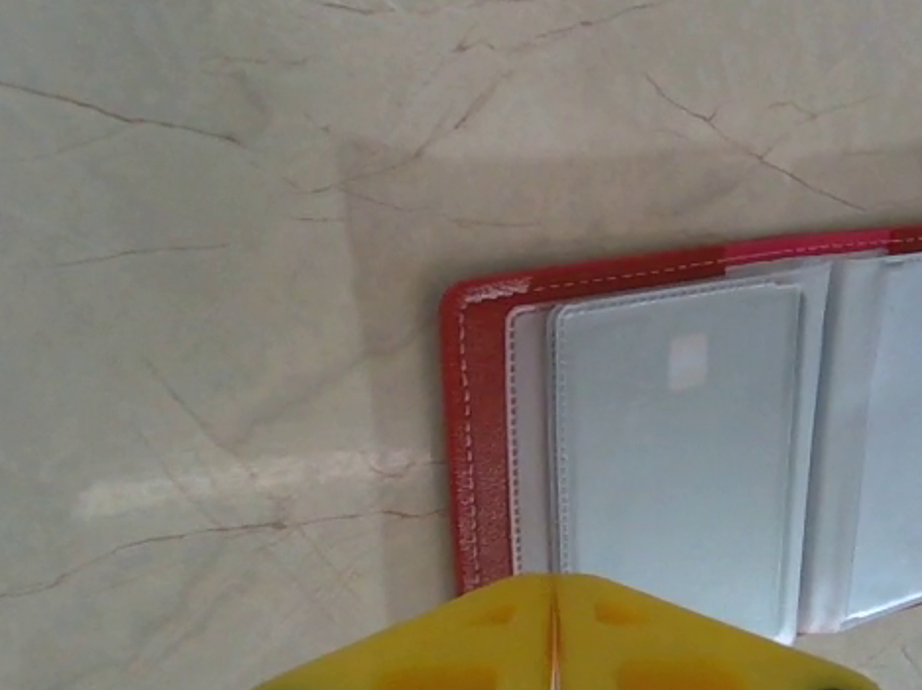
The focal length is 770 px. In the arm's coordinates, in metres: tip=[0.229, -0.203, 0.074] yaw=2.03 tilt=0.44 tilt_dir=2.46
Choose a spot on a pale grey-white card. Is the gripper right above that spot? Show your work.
Pale grey-white card: at (679, 447)
Where the gripper would land: (437, 445)
Offset right in the image ≈ 0.047 m
Offset up in the image ≈ -0.008 m
Image right, in the arm's axes = (cos(yaw), sin(yaw)) = (cos(2.03), sin(2.03)) = (-0.443, 0.896)
Image up, in the arm's axes = (-sin(yaw), cos(yaw)) = (-0.896, -0.443)
Move = offset right * image right + offset up * image up = 0.047 * (-0.443, 0.896) + (-0.008) * (-0.896, -0.443) = (-0.014, 0.046) m
New position = tip + move = (0.229, -0.203) + (-0.014, 0.046) = (0.215, -0.157) m
Length of the move = sqrt((-0.014)^2 + 0.046^2) = 0.048 m
Lined up (within 0.02 m)? 0.048 >= 0.02, so no
